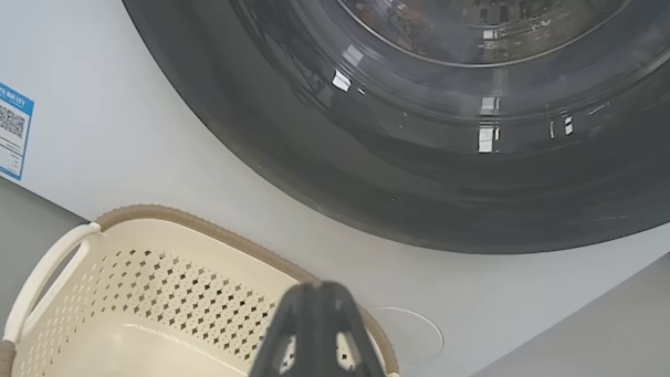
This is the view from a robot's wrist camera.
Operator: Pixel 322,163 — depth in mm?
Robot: roughly 386 millimetres
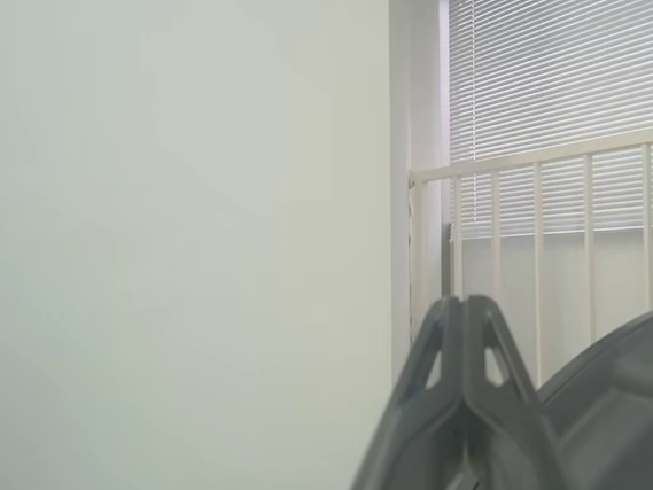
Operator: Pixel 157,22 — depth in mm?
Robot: roughly 1564 millimetres
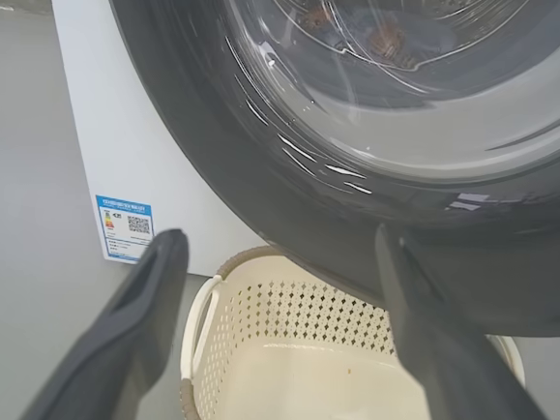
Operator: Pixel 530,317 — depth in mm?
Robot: roughly 290 millimetres
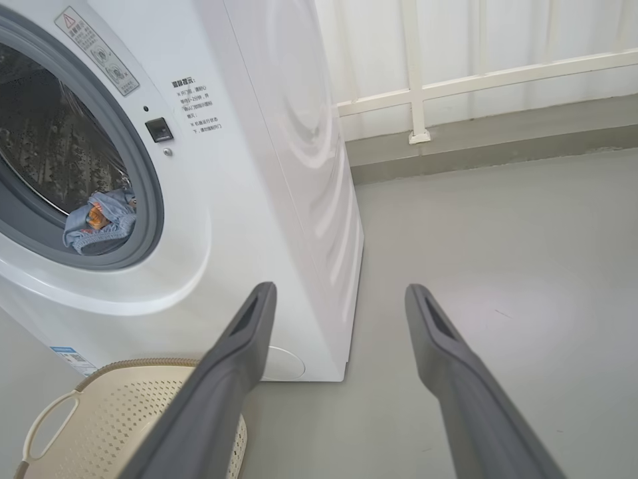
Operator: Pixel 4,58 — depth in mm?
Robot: roughly 452 millimetres
